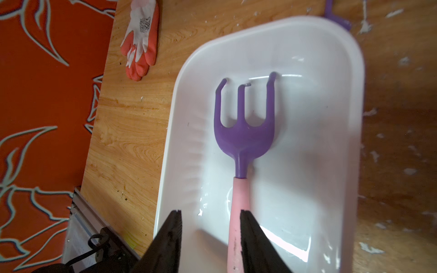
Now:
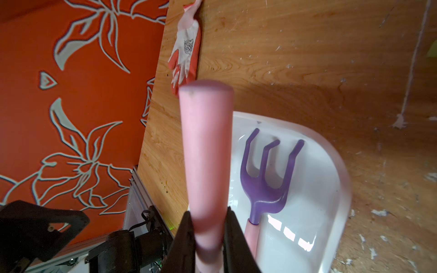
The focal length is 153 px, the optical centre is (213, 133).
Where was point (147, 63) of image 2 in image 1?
[92, 56]
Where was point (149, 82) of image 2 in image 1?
[96, 79]
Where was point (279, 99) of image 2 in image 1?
hidden
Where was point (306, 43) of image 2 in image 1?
out of view
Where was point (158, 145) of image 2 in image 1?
[111, 146]
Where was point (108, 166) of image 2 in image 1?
[33, 190]
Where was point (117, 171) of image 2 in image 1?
[47, 198]
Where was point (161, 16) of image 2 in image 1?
[110, 9]
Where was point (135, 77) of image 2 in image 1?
[76, 72]
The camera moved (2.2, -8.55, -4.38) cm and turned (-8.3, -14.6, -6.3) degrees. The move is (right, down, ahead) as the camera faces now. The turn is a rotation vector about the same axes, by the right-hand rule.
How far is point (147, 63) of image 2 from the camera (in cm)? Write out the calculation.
In image 1: (92, 56)
Lens distortion: small, but non-square pixels can throw off triangulation
Depth by eye ≈ 53.7 cm
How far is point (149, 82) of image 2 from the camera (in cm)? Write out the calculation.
In image 1: (96, 79)
Lens distortion: small
With the camera's turn undone = (96, 79) rotated by (8.3, 14.6, 6.3) degrees = (150, 52)
Shift in y = 52 - 82 = -30 px
Pixels from centre = 52 - 133 = -81 px
Depth = (focal length · move down - pixels from centre · move ahead) / shift = (153 · (-8.55) - (-81) · (-4.38)) / (-30) = (-1308.15 - 354.78) / (-30) = -1662.93 / (-30) = 55.4 cm
